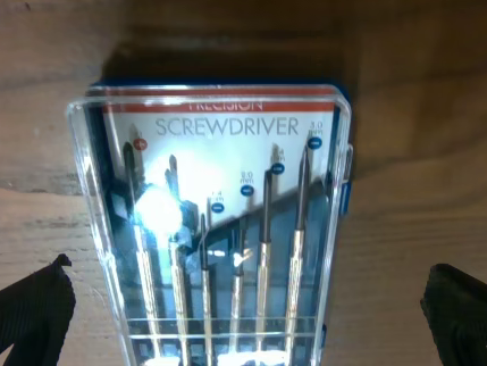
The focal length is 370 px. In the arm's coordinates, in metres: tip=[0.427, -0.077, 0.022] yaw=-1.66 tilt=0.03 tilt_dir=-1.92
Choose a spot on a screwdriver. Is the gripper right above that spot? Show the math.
Screwdriver: pixel (297, 242)
Where the gripper would land: (243, 231)
Offset right in the image ~ 0.018 m
Offset up in the image ~ -0.003 m
Image right, in the arm's axes = (cos(yaw), sin(yaw)) = (cos(-1.66), sin(-1.66)) = (-0.089, -0.996)
Image up, in the arm's axes = (-sin(yaw), cos(yaw)) = (0.996, -0.089)
Move = offset right * image right + offset up * image up = 0.018 * (-0.089, -0.996) + (-0.003) * (0.996, -0.089) = (-0.005, -0.018) m
Target = tip + move = (0.427, -0.077) + (-0.005, -0.018) = (0.422, -0.095) m
Length of the move = sqrt((-0.005)**2 + (-0.018)**2) = 0.019 m
Lined up (within 0.02 m)? 0.019 < 0.02, so yes
